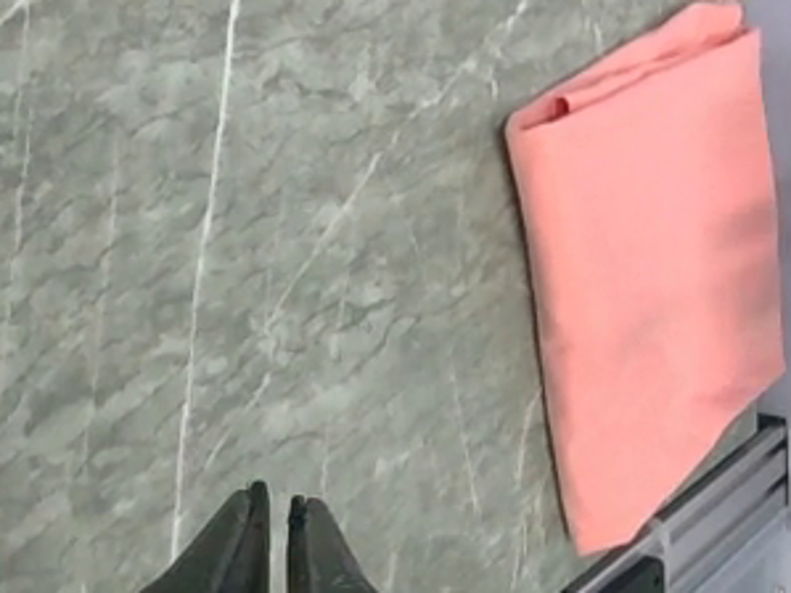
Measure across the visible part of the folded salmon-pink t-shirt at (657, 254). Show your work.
True size ≈ 25.0 cm
Edges: (626, 44), (691, 471)
Apparent size = √((691 − 626)² + (471 − 44)²) = 432 px
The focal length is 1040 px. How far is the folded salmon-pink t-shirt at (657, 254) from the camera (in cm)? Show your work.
Depth = focal length × true size ÷ apparent size = 1040 × 25.0 ÷ 432 = 60.2 cm
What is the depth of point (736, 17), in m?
0.588
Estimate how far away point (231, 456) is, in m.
0.407
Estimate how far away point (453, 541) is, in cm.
51.1
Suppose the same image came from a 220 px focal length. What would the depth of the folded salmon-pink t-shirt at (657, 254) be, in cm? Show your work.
Depth = focal length × true size ÷ apparent size = 220 × 25.0 ÷ 432 = 12.7 cm
